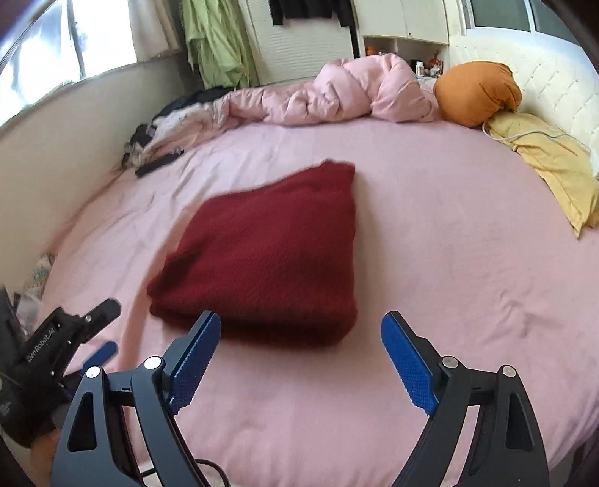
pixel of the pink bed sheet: <452, 263>
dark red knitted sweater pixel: <270, 256>
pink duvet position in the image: <338, 93>
